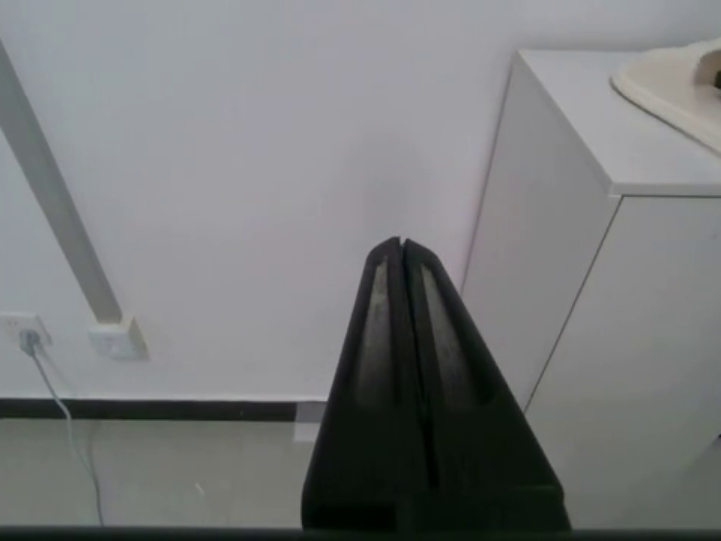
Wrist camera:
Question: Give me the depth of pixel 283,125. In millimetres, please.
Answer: Close to 627 millimetres.

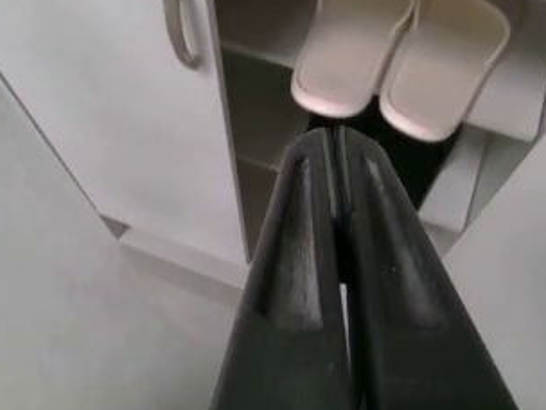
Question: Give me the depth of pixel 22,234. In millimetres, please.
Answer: Close to 1171 millimetres.

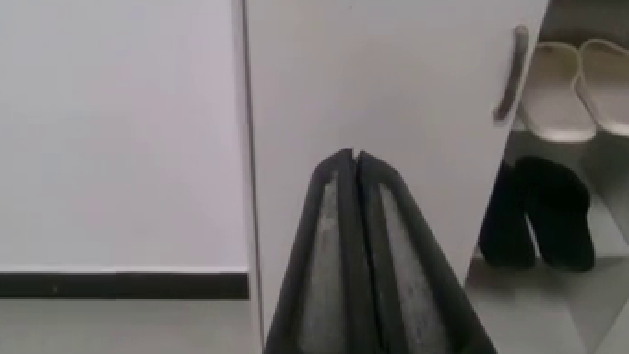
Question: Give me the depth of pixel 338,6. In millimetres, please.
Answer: Close to 508 millimetres.

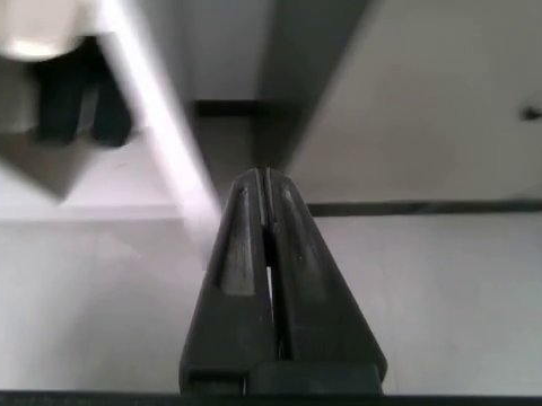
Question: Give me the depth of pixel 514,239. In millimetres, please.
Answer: Close to 1097 millimetres.

